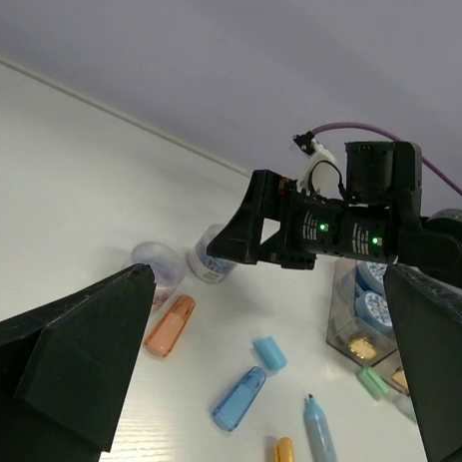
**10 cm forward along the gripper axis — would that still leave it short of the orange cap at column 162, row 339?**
no

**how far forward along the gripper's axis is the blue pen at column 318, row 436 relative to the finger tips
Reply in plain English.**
Counting only the direction the gripper points, the blue pen at column 318, row 436 is ahead of the jaw tips by 0.9 cm.

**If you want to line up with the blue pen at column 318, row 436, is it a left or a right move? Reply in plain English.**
To grasp the blue pen at column 318, row 436, the jaws have to slide right.

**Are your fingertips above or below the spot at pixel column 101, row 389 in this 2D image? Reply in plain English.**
The fingertips appear above the spot at pixel column 101, row 389 in the 2D image.

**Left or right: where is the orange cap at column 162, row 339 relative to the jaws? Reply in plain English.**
Relative to the gripper, the orange cap at column 162, row 339 is on the left.

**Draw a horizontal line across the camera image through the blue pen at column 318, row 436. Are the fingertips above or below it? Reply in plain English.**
The fingertips appear above the blue pen at column 318, row 436 in the camera image.

